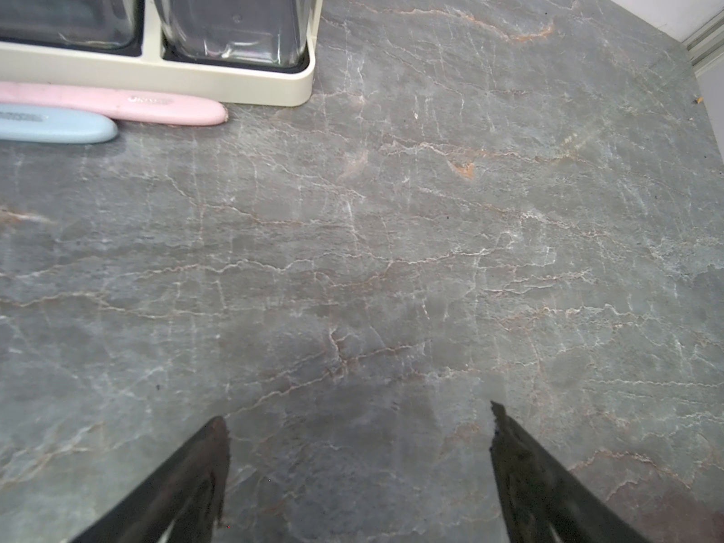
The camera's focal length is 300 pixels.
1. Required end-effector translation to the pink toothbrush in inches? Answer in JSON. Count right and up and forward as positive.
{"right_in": -4.2, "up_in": 3.4, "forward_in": 3.9}
